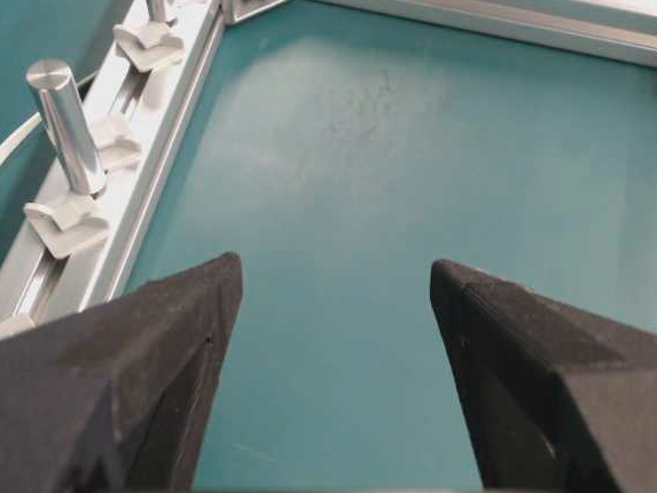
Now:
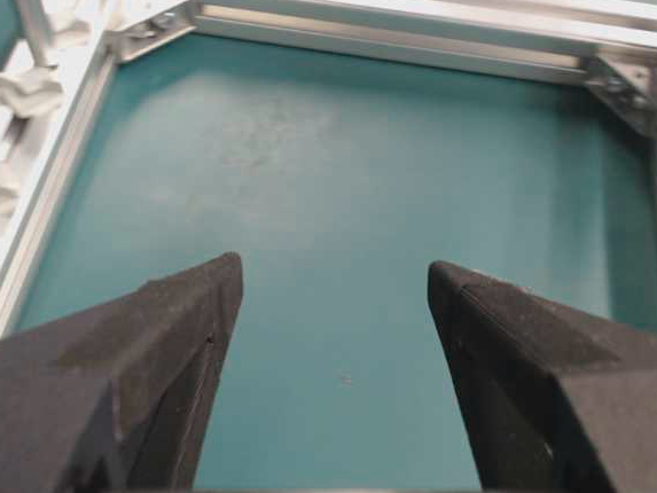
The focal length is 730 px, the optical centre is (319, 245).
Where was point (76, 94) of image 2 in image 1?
[190, 52]
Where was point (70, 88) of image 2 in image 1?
[188, 45]
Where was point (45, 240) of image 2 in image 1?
[156, 196]
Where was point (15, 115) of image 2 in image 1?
[134, 68]
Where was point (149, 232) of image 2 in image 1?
[258, 195]
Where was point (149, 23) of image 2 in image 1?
out of view
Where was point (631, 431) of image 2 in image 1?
on the gripper
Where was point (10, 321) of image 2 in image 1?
[124, 275]
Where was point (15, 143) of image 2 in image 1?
[134, 97]
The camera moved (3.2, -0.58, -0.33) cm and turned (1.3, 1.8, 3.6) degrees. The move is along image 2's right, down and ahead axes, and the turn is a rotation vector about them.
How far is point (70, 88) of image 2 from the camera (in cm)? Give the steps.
In image 1: (188, 45)
Lens distortion: small
Without the rotation = (188, 45) rotated by (-1.3, -1.8, -3.6) degrees = (153, 71)
Shift in x = 153 − 70 = 83 px
Pixels from centre = 153 − 319 = -166 px
Depth = (focal length × move right − pixels from centre × move ahead) ÷ shift = (730 × 3.2 − (-166) × (-0.33)) ÷ 83 = (2336 − 54.78) ÷ 83 = 2281.22 ÷ 83 = 27.5 cm
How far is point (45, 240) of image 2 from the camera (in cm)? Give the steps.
In image 1: (156, 196)
Lens distortion: small
Without the rotation = (156, 196) rotated by (-1.3, -1.8, -3.6) degrees = (130, 223)
Shift in x = 130 − 45 = 85 px
Pixels from centre = 130 − 319 = -189 px
Depth = (focal length × move right − pixels from centre × move ahead) ÷ shift = (730 × 3.2 − (-189) × (-0.33)) ÷ 85 = (2336 − 62.37) ÷ 85 = 2273.63 ÷ 85 = 26.7 cm
